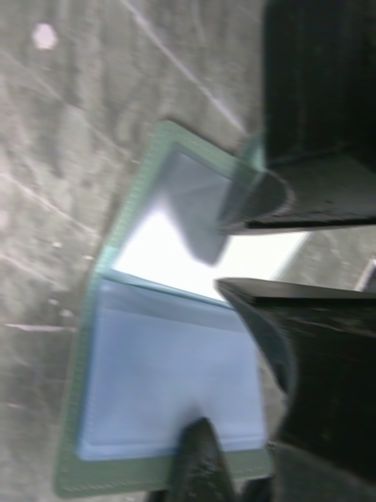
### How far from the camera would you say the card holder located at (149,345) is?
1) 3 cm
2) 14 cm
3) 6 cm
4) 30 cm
2

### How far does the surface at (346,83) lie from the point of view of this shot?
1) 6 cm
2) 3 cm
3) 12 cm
2

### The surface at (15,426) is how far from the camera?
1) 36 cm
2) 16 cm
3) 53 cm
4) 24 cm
2

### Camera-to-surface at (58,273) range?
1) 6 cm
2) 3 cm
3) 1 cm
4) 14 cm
4

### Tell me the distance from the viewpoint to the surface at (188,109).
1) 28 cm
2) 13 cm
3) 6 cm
2

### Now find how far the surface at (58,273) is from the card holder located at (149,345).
5 cm.

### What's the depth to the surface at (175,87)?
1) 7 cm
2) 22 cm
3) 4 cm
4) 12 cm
4

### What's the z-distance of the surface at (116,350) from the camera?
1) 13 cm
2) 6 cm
1

